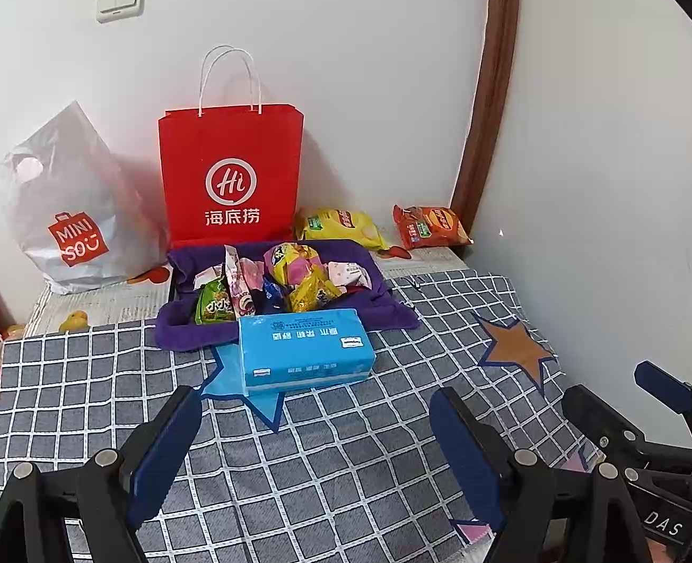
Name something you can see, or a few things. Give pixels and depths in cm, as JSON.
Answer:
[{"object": "grey plastic bag", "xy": [72, 214], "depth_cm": 35.6}, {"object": "blue tissue pack", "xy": [302, 345], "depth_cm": 36.8}, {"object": "red paper bag", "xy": [230, 172], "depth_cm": 48.4}, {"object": "purple cloth", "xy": [186, 329], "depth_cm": 37.8}, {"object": "snacks", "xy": [282, 278], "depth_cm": 49.7}]

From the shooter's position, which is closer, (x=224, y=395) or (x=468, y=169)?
(x=224, y=395)

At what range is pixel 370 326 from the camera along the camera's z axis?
481mm

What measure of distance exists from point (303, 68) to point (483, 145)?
46.7 centimetres

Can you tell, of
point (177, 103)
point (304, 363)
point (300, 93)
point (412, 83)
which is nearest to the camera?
point (304, 363)

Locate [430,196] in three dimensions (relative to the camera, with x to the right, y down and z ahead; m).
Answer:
(0.221, -0.221, 0.808)

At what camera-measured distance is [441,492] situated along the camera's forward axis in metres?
0.298

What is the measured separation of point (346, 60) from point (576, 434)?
30.21 inches

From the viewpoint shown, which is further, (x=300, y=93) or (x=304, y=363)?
(x=300, y=93)

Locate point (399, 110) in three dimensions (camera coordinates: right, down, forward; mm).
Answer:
(123, -375, 643)

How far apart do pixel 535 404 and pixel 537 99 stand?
61.7 cm

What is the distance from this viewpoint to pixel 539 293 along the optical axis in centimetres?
64.1

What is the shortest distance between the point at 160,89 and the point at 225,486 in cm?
62.0

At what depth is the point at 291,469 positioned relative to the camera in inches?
11.57

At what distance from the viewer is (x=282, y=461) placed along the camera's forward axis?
11.82 inches

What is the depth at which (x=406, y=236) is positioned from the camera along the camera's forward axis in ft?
2.364

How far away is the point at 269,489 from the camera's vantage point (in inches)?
10.62

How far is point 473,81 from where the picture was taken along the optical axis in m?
0.651
